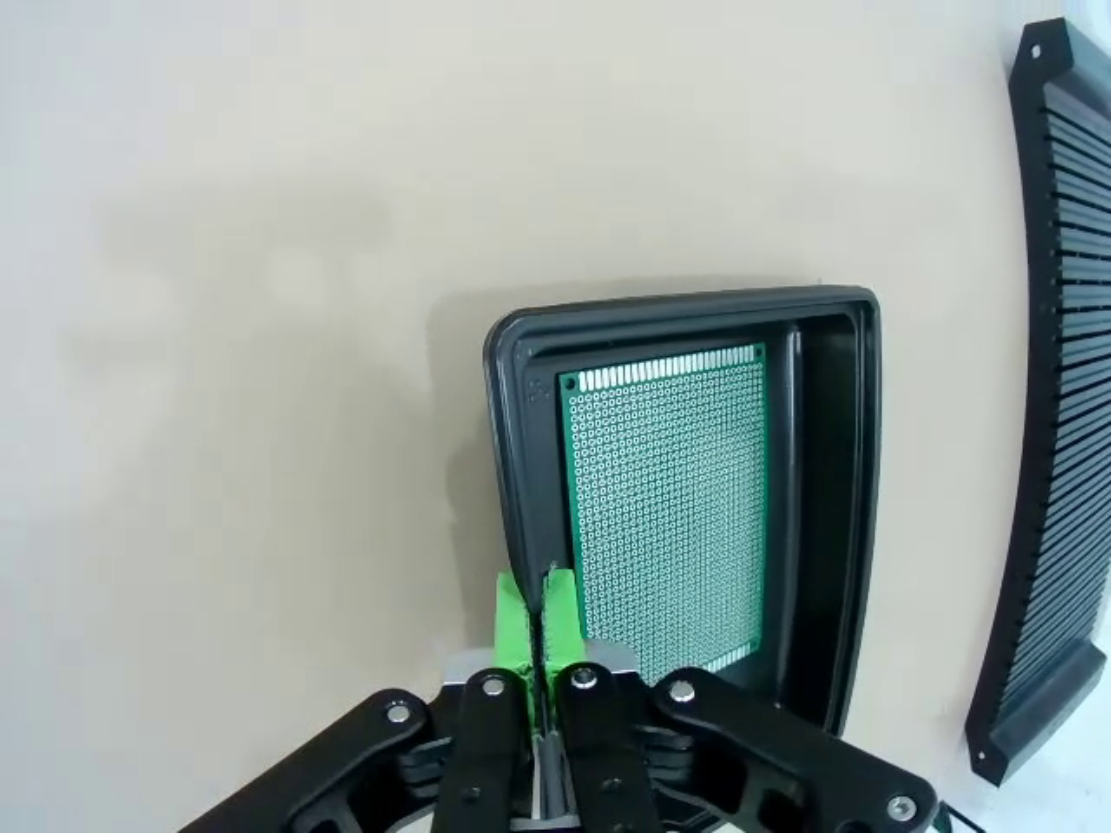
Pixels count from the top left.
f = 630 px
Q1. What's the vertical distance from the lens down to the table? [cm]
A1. 16.5 cm.

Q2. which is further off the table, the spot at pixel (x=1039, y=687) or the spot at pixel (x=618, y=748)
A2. The spot at pixel (x=618, y=748).

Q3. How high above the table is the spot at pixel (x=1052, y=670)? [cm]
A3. 2.3 cm.

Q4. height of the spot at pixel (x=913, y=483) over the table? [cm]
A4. 0.0 cm.

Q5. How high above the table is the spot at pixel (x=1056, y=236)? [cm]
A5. 1.9 cm.

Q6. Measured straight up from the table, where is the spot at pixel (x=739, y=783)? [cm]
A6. 10.8 cm.

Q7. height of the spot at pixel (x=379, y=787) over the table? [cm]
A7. 8.6 cm.

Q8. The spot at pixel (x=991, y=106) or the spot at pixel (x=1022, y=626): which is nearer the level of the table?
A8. The spot at pixel (x=991, y=106).

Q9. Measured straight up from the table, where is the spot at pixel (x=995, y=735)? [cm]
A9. 2.4 cm.

